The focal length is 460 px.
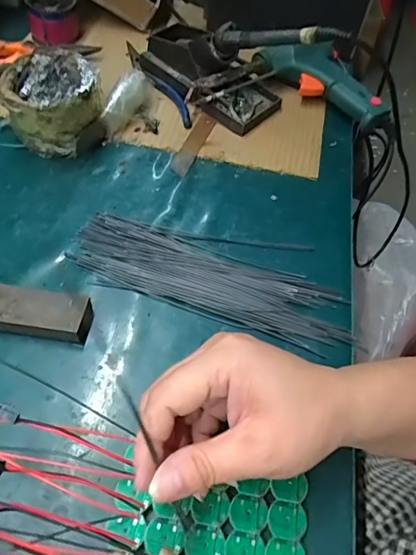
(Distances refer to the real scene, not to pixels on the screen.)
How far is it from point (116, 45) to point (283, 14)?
0.32 m

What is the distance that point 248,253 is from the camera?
38.8 centimetres

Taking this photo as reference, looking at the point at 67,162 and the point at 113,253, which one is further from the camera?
the point at 67,162

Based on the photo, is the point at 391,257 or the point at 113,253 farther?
the point at 391,257

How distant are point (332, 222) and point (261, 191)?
7.2 centimetres

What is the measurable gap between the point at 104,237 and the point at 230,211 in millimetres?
112

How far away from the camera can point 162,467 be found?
23.2 centimetres

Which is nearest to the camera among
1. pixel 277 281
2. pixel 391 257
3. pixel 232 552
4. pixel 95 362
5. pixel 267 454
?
pixel 267 454

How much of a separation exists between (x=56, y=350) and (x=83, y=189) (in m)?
0.16

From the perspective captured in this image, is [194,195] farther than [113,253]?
Yes

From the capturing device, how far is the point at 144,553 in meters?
0.26

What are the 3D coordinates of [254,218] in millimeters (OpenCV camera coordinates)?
(42, -54, 412)

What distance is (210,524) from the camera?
27.0 centimetres

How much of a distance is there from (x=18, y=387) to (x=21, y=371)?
0.034 feet

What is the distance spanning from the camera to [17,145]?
0.46 metres

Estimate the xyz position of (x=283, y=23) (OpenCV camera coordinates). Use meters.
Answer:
(0.129, -0.438, 0.763)

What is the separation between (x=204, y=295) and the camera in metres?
0.36

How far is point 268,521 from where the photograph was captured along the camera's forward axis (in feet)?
0.89

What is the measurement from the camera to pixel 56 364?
1.080ft

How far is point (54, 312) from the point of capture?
1.105 feet

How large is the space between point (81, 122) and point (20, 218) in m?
0.11

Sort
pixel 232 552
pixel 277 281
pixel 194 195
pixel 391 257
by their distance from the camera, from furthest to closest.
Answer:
pixel 391 257 → pixel 194 195 → pixel 277 281 → pixel 232 552

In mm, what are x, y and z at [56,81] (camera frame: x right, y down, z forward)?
(-141, -182, 425)
